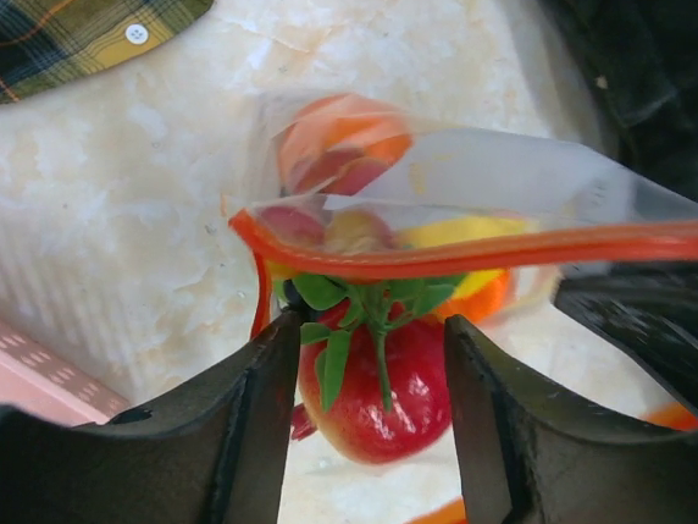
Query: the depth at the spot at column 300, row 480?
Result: About 32.3 cm.
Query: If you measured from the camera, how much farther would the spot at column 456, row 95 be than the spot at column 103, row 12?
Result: About 8.9 cm.
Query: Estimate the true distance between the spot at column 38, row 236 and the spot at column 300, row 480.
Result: About 22.4 cm.
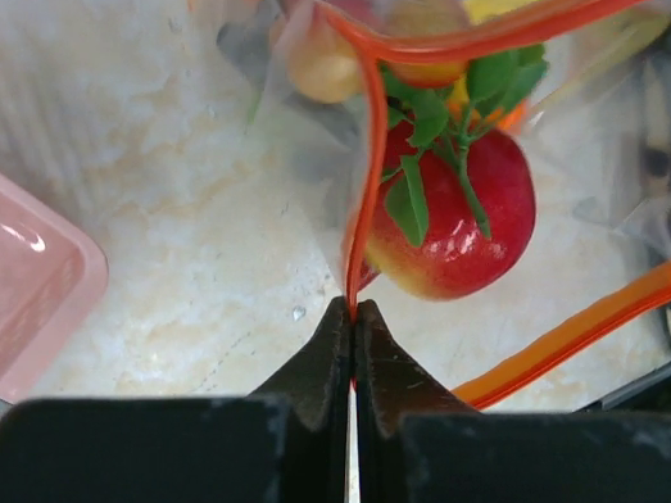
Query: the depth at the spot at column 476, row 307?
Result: About 37.1 cm.
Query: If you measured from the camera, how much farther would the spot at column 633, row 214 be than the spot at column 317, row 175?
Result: About 11.4 cm.
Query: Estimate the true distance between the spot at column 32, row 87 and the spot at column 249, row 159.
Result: About 11.0 cm.
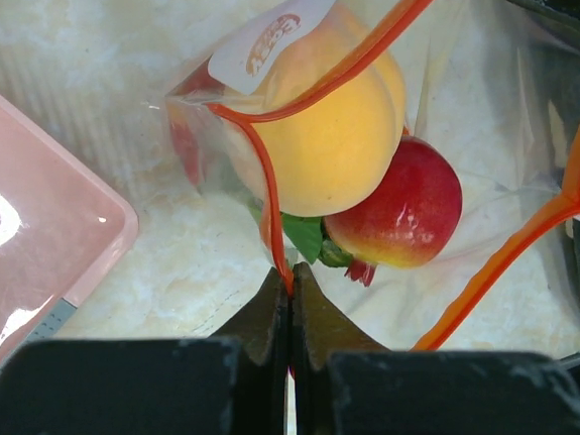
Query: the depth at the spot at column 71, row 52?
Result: About 29.4 cm.
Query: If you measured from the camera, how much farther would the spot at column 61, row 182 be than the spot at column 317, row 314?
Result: About 19.9 cm.
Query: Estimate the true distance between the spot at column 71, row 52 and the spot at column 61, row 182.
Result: About 9.7 cm.
